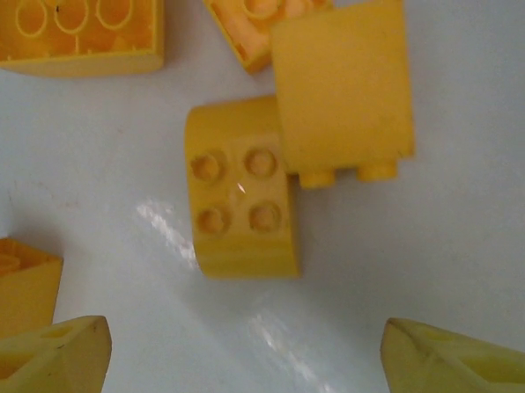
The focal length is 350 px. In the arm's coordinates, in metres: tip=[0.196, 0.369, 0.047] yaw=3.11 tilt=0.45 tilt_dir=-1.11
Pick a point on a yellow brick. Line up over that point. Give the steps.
Yellow brick: at (244, 232)
Spot straight below the gripper: (266, 297)
Offset right in the picture ≈ -0.004 m
Offset up in the picture ≈ 0.026 m
Picture right, in the arm's axes = (cos(yaw), sin(yaw)) = (cos(3.11), sin(3.11)) = (-1.000, 0.032)
Picture up, in the arm's axes = (-sin(yaw), cos(yaw)) = (-0.032, -1.000)
Move = offset right × picture right + offset up × picture up = -0.004 × (-1.000, 0.032) + 0.026 × (-0.032, -1.000) = (0.003, -0.026) m
New position = tip + move = (0.196, 0.369) + (0.003, -0.026) = (0.199, 0.343) m
Length of the move = √(0.003² + (-0.026)²) = 0.026 m
Lined up before moving (within 0.02 m)? 0.026 ≥ 0.02, so no
